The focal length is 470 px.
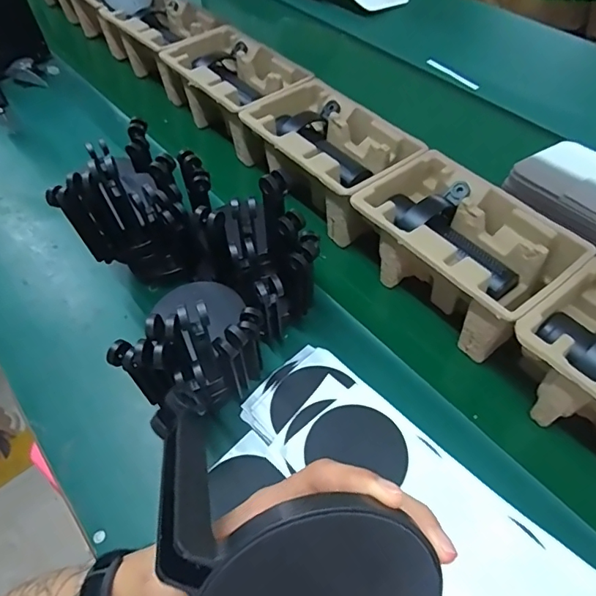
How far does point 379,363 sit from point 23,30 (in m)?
0.92

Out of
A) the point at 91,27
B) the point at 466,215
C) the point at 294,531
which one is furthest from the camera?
the point at 91,27

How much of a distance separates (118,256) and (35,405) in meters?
0.18

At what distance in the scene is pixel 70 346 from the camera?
55.8 cm

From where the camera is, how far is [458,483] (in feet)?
1.43

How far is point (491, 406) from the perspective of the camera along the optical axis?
524 millimetres

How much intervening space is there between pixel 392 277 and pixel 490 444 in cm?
22.1

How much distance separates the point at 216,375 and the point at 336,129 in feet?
1.27

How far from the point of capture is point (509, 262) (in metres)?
0.52

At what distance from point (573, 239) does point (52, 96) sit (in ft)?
3.04

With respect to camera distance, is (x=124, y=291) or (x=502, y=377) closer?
(x=502, y=377)

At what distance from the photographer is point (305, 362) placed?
508 millimetres

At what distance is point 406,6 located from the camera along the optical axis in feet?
3.75

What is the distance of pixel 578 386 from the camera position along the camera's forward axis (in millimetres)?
409

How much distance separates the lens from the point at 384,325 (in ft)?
2.01

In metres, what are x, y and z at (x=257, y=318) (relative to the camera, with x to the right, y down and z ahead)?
(-0.038, 0.019, 0.441)

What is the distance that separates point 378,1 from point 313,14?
0.17 meters

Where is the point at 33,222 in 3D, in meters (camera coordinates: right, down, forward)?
(-0.375, -0.106, 0.670)

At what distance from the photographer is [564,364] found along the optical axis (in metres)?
0.41

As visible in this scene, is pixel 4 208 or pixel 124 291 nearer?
pixel 124 291

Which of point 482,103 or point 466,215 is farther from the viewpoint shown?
point 482,103

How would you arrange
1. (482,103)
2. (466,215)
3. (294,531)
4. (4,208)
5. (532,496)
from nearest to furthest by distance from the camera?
(294,531)
(532,496)
(466,215)
(4,208)
(482,103)

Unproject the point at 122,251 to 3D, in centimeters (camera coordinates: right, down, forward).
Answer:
(-20.2, -5.4, 54.6)
